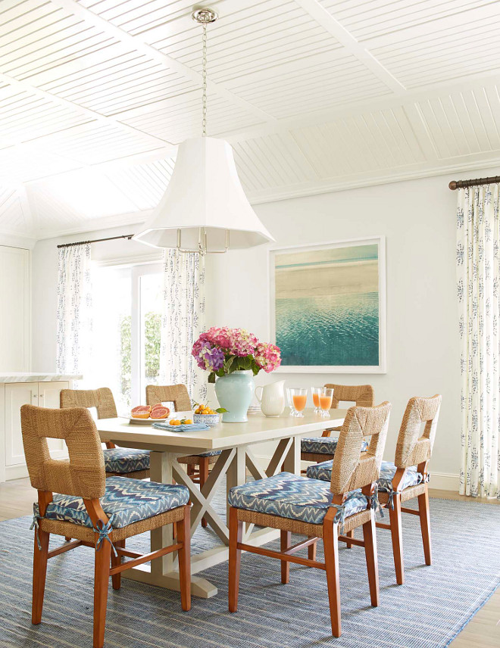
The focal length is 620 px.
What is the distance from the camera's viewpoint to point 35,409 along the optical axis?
2.33 meters

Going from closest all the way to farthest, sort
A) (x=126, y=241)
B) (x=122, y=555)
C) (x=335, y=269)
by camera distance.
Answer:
(x=122, y=555)
(x=335, y=269)
(x=126, y=241)

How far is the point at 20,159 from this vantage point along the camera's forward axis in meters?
5.71

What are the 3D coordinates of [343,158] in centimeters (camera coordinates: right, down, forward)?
(76, -135, 504)

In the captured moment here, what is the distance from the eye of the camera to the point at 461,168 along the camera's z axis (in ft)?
15.5

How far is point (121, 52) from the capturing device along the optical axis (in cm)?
365

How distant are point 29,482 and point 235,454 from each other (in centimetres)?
292

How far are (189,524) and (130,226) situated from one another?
4.76 meters

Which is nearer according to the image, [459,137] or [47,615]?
[47,615]

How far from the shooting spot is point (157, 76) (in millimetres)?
3973

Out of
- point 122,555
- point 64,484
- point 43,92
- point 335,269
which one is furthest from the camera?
point 335,269

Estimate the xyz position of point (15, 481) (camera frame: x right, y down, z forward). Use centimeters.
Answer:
(-203, 137, 537)

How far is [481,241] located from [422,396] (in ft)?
4.20

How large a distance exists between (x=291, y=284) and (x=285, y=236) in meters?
0.45

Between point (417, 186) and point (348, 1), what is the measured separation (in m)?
2.12

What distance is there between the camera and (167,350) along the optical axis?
20.5 feet

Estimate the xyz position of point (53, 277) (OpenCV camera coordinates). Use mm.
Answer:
(-2404, -570, 7570)

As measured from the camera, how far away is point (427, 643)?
2258mm

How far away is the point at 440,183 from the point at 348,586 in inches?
128

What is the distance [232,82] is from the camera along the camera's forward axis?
13.3ft

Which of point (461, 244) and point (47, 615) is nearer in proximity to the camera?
point (47, 615)

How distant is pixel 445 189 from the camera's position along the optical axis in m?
4.83

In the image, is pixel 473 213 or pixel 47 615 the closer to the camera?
pixel 47 615
